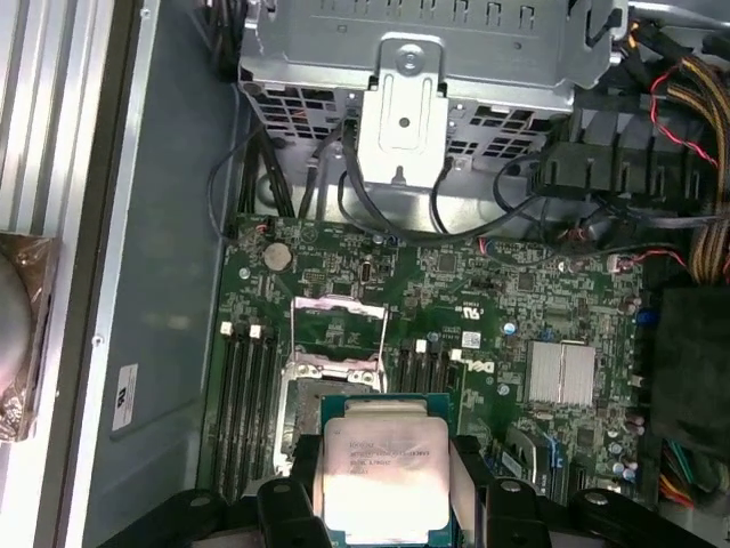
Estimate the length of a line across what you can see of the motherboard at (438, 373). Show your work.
True span ≈ 30.3 cm
Edge pixels: (213, 353), (634, 392)
Span in pixels = √((634 − 213)² + (392 − 353)²) = 423 px
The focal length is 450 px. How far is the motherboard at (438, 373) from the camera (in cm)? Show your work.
Depth = focal length × true span ÷ span in pixels = 450 × 30.3 ÷ 423 = 32.2 cm
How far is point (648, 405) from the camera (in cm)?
31.2
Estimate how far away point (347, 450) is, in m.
0.149
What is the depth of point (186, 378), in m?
0.292
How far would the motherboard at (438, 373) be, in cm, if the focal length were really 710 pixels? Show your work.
Depth = focal length × true span ÷ span in pixels = 710 × 30.3 ÷ 423 = 50.9 cm
